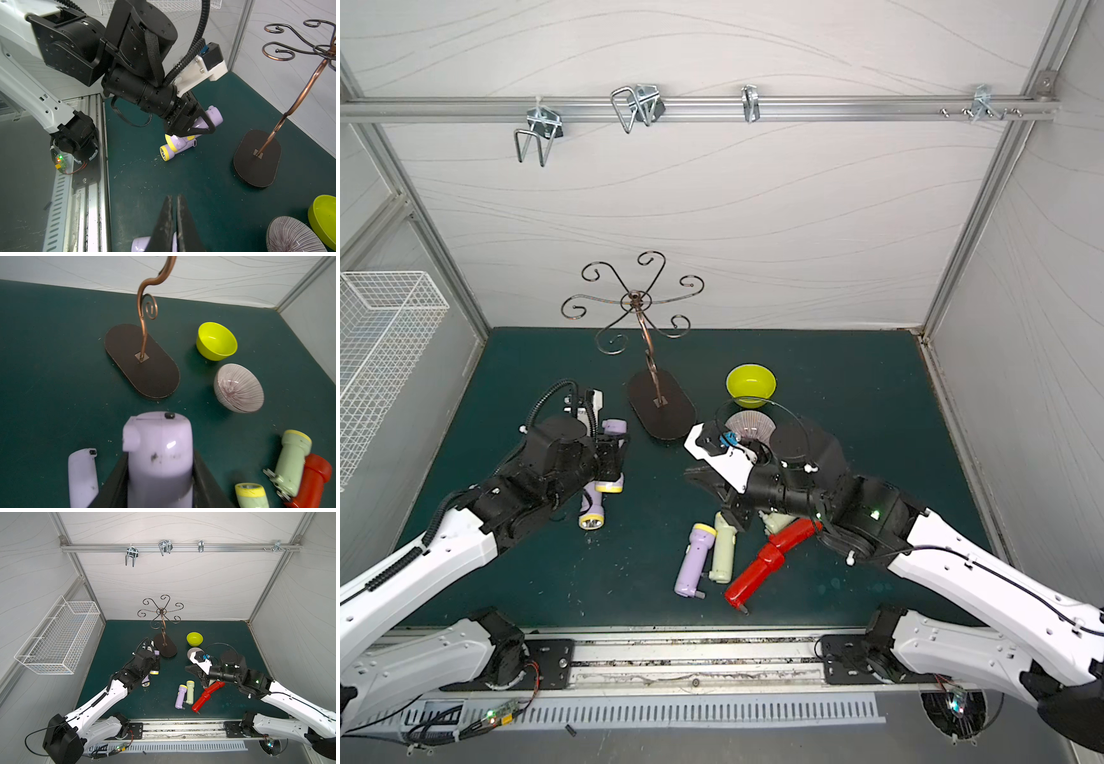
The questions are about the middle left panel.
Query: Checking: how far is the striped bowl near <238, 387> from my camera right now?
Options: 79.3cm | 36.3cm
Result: 36.3cm
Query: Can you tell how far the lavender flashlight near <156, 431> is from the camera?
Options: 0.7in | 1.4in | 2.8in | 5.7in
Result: 2.8in
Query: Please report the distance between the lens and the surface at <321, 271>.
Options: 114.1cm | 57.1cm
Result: 57.1cm
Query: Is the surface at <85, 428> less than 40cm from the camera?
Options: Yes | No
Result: Yes
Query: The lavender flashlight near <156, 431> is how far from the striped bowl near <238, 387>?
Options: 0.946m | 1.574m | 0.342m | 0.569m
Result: 0.342m
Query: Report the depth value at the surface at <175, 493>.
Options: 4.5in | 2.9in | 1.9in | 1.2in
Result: 2.9in
